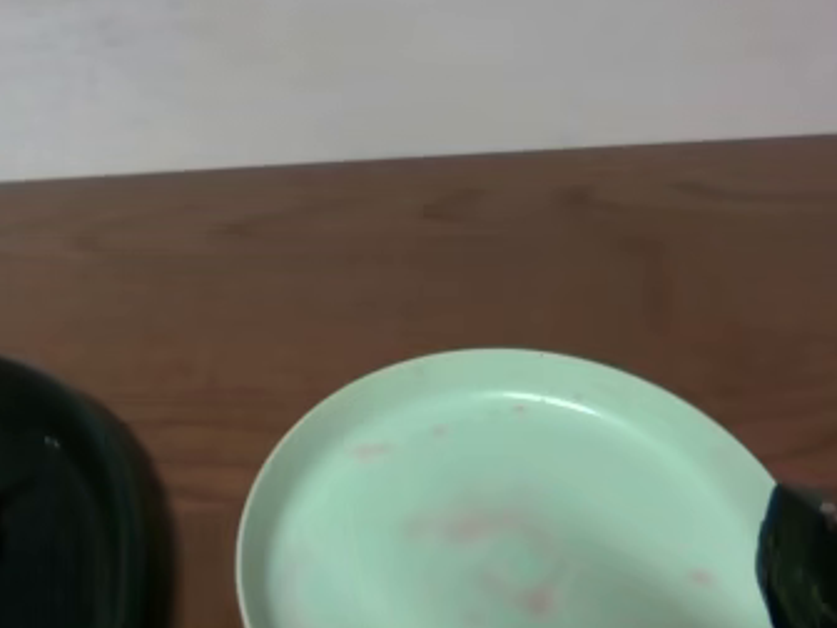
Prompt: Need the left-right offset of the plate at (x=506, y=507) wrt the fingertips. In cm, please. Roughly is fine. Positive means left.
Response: -6

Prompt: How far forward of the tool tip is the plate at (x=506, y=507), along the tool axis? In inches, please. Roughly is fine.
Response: 6

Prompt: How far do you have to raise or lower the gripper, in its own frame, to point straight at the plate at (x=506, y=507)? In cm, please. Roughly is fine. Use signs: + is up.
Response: -13

